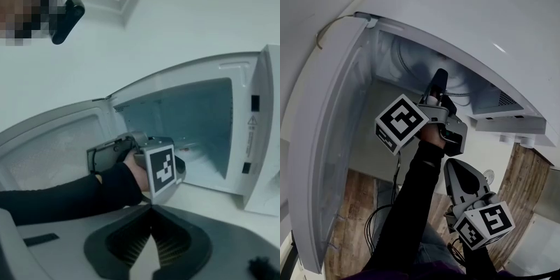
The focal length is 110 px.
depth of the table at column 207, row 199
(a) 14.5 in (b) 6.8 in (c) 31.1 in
b
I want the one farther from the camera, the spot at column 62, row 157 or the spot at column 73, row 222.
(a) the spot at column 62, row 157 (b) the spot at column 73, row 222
a
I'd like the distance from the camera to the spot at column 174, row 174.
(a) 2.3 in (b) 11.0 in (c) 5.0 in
c
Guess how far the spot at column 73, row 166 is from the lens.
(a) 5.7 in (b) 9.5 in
b
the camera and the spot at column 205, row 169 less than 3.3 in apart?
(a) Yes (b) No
b
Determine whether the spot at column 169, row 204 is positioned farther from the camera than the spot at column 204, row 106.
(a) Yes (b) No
b
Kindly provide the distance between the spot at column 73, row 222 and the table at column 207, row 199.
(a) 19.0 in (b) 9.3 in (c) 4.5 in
b
